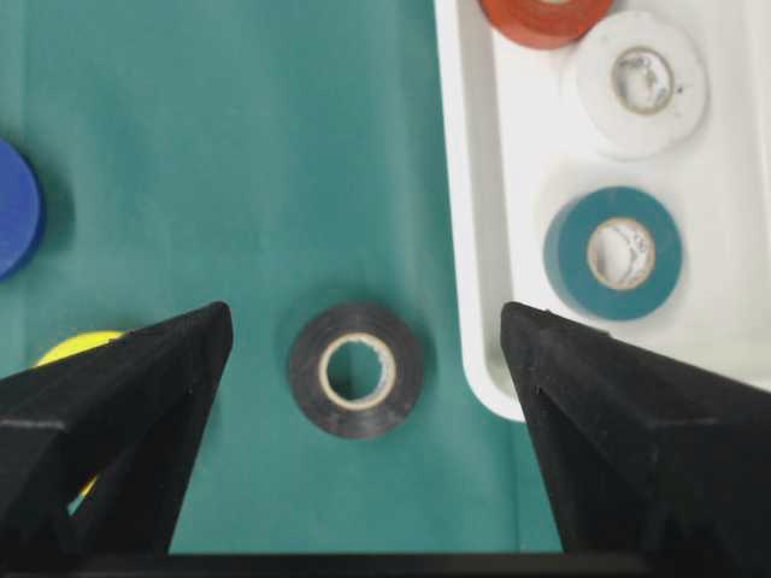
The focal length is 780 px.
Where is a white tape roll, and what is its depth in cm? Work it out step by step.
Location: (633, 78)
Edge pixels: (600, 152), (669, 25)
Span in the image = sqrt((669 - 600)^2 + (152 - 25)^2) = 145 px
Actual span ≈ 7.6 cm
Depth = focal length * actual span / span in the image = 780 * 7.6 / 145 = 40.9 cm
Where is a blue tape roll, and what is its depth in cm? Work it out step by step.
Location: (576, 283)
Edge pixels: (545, 253), (681, 253)
Span in the image = 681 - 545 = 136 px
Actual span ≈ 7.2 cm
Depth = focal length * actual span / span in the image = 780 * 7.2 / 136 = 41.3 cm
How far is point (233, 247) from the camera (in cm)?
38.3
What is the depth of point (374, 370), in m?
0.394
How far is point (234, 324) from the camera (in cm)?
38.1
